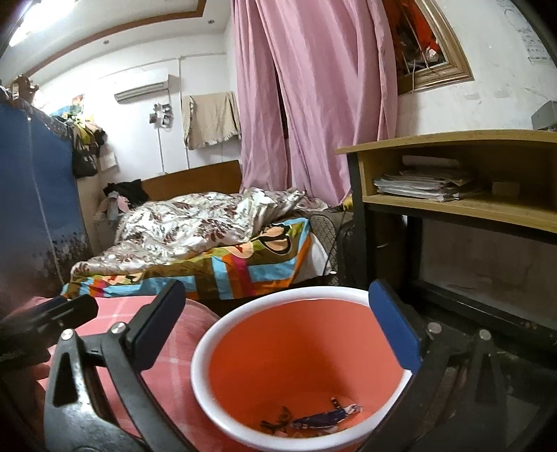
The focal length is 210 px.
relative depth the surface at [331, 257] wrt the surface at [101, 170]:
-134.1 cm
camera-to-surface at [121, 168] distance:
221.2 cm
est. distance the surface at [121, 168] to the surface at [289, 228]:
257.4 cm
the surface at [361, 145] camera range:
46.3 cm
